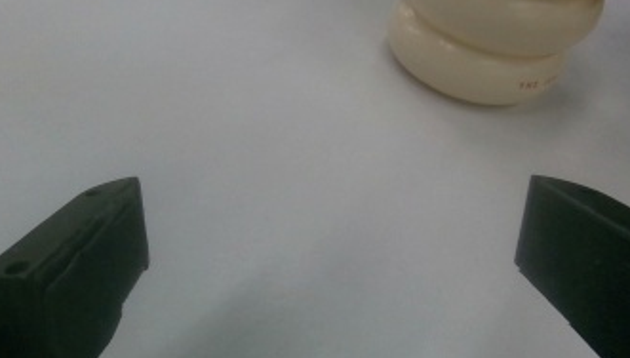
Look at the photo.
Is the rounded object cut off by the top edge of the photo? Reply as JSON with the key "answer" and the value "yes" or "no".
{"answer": "yes"}

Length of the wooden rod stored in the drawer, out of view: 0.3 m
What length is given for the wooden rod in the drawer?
0.3 m

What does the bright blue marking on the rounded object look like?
The marking is reddish, not blue.

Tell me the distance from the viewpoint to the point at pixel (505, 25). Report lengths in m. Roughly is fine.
0.19

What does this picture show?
Two dark gripper fingers reach in from the left and right over a pale, plain surface, with a rounded cream object partly in view at the top right.

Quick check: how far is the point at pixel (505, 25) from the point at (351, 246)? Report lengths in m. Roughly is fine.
0.13

